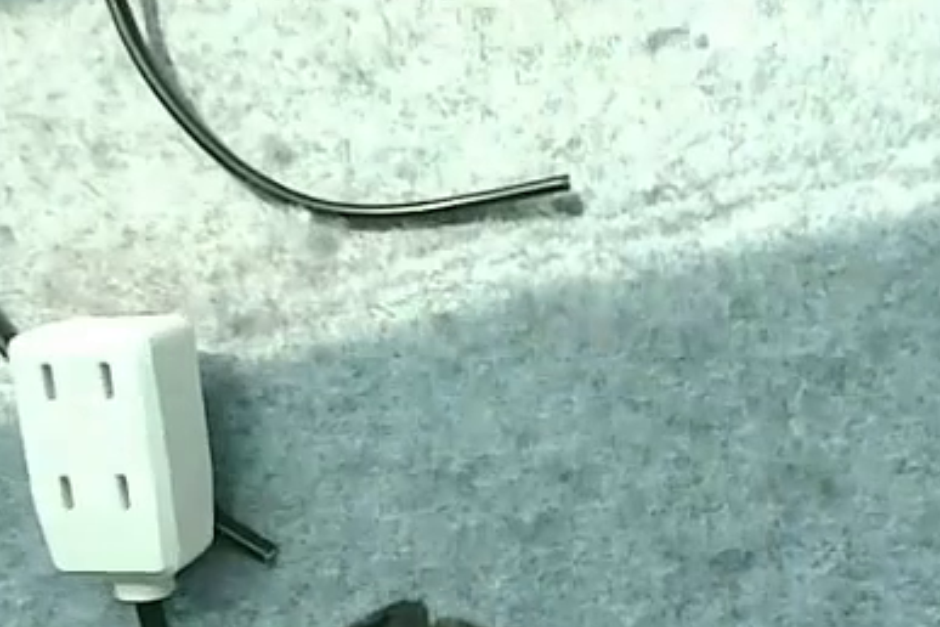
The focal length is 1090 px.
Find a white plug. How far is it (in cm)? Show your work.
Position in the image: (110, 397)
Opposite edges: (98, 318), (136, 600)
Apparent size = √((136 - 98)² + (600 - 318)²) = 285 px
Actual size ≈ 6.0 cm
Distance from the camera = focal length × actual size / apparent size = 1090 × 6.0 / 285 = 22.9 cm
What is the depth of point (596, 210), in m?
0.226
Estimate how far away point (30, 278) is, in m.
0.233
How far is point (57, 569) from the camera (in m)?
0.232
